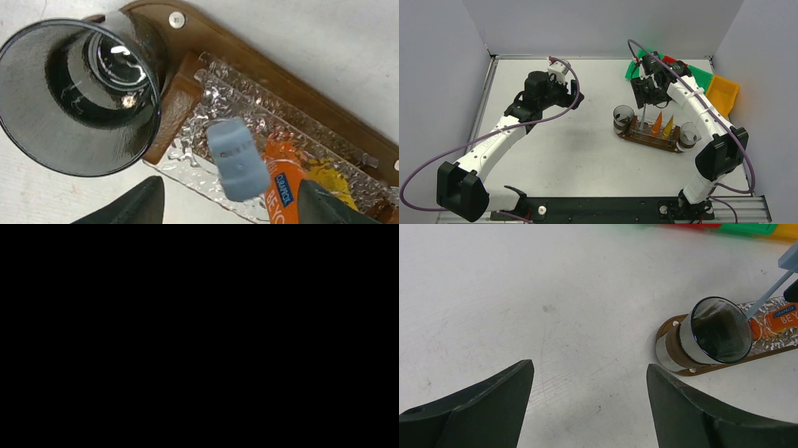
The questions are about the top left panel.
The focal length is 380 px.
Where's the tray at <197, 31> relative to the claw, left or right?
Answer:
Left
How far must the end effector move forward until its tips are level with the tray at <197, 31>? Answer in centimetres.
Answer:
15.7 cm
